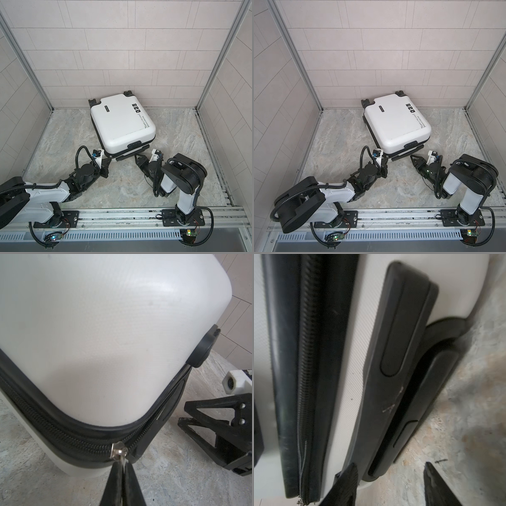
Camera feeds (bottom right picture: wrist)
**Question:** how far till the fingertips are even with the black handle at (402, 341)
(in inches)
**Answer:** 0.4 inches.

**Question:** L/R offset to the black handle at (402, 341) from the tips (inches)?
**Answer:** 0.3 inches right.

